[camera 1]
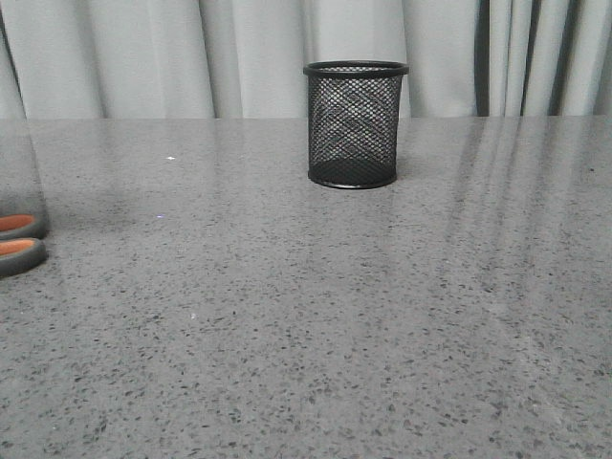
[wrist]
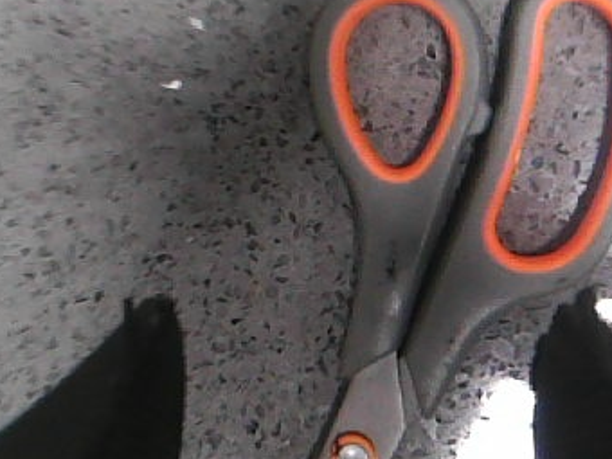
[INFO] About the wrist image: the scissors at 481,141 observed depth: 19.7 cm
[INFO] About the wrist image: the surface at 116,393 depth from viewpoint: 9.1 cm
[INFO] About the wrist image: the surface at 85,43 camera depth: 21.9 cm
